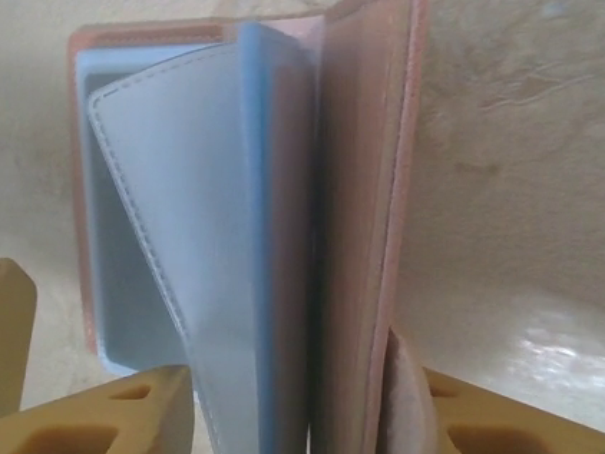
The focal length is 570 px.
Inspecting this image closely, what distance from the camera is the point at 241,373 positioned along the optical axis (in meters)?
0.084

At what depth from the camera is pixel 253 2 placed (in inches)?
5.30

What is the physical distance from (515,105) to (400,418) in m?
0.068

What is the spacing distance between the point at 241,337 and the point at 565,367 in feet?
0.240

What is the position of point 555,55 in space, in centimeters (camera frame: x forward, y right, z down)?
(10.5, 4.7, -3.2)

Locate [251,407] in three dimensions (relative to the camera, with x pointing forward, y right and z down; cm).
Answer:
(8.5, -0.8, 2.7)

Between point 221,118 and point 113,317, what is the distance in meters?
0.123

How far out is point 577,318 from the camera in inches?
4.54

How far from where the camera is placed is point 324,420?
94 mm

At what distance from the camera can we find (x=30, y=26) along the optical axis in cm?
17.9

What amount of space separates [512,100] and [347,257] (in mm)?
53

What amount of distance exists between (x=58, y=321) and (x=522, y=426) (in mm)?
181

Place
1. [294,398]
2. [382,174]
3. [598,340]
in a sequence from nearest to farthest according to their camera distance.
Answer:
1. [382,174]
2. [294,398]
3. [598,340]

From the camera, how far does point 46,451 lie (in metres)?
0.073

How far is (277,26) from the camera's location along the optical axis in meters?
0.132

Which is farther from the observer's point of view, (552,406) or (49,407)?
(552,406)

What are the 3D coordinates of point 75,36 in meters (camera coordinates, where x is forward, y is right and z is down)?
(0.167, -0.070, -0.059)

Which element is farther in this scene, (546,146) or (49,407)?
(546,146)

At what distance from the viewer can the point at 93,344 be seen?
19.5cm

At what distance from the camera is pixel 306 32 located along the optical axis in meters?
0.128

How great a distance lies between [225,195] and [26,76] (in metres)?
0.143

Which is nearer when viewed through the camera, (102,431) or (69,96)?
(102,431)

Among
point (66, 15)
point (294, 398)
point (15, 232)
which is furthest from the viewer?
point (15, 232)
